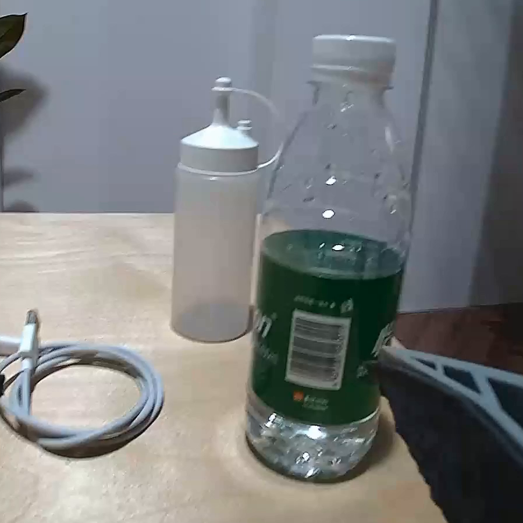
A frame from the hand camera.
> what length is the bottle located at 336,215
Answer in cm. A rough figure will do. Say it as you would aloud.
Eighteen centimetres.
> Width of the bottle located at 336,215 please. Answer in cm. A rough figure will do. Say it as you would aloud.
Six centimetres.
> Depth to the bottle located at 336,215, please. Answer in cm. A rough figure will do. Say it as you would aloud.
Twenty-two centimetres.
